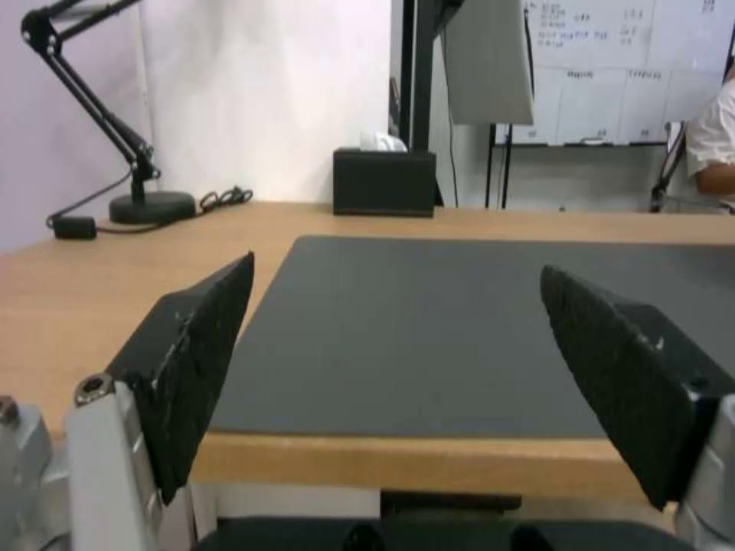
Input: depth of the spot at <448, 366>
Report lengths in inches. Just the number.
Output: 12.2
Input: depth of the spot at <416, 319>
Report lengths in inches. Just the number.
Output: 14.9
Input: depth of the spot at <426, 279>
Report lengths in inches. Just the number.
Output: 18.5
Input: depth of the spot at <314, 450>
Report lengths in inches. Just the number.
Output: 9.2
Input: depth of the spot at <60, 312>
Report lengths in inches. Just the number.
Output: 15.0
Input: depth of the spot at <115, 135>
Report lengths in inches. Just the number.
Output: 25.5
